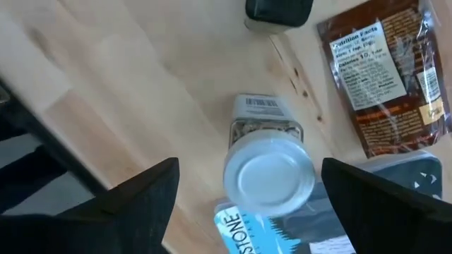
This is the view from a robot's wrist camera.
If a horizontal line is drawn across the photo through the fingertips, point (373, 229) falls below it.
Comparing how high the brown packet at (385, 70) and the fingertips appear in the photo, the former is higher.
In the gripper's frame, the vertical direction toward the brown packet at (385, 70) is up.
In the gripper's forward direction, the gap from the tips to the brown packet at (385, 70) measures 101 mm.
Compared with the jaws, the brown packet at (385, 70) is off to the right.
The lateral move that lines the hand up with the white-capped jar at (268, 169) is 8 mm right.
